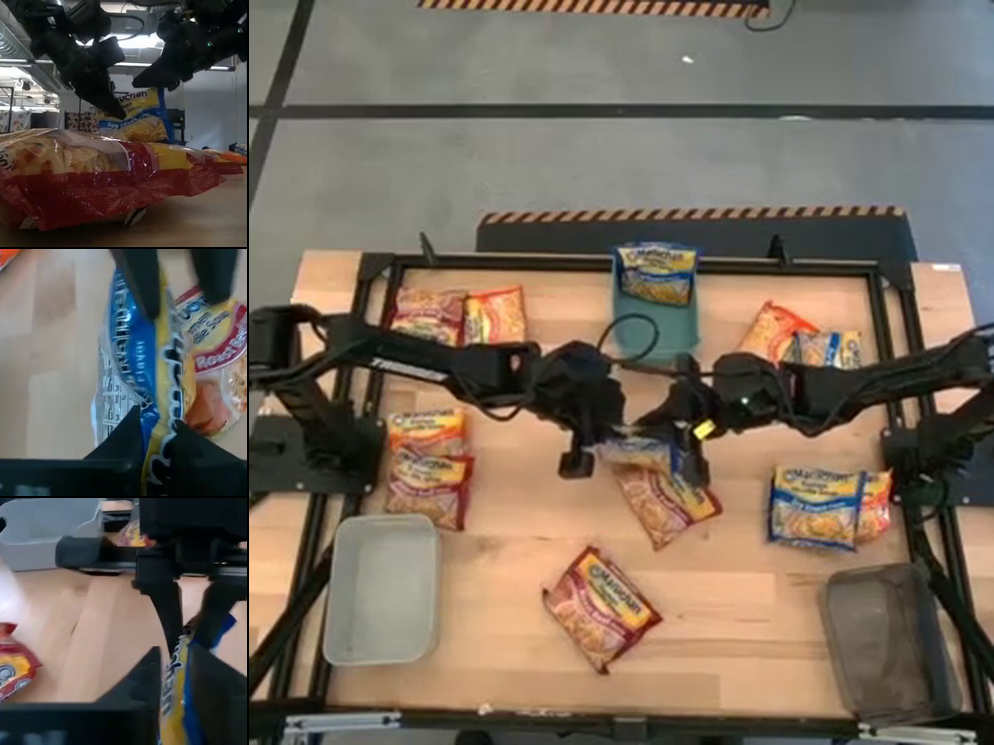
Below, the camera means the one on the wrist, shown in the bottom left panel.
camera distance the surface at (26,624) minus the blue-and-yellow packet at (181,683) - 21.5 cm
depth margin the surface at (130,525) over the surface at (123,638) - 11.1 cm
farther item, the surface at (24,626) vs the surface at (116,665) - the surface at (24,626)
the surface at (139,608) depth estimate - 32.9 cm
